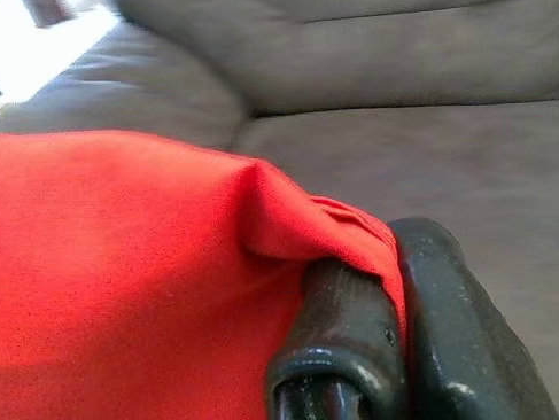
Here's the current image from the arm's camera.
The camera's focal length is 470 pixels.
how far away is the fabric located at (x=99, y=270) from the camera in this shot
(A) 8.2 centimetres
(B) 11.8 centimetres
(A) 8.2 centimetres

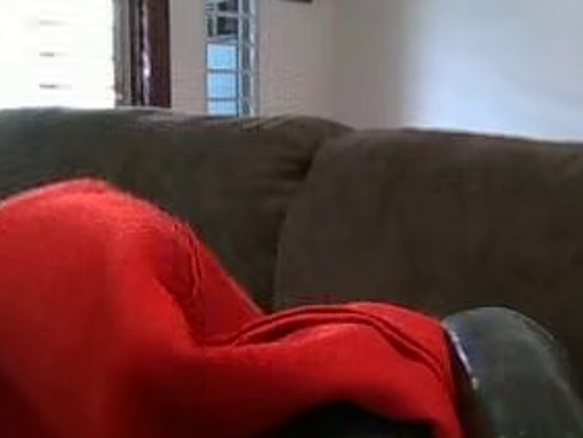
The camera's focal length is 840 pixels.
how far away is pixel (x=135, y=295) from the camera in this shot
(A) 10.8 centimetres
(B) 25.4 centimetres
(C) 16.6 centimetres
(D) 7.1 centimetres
(D) 7.1 centimetres

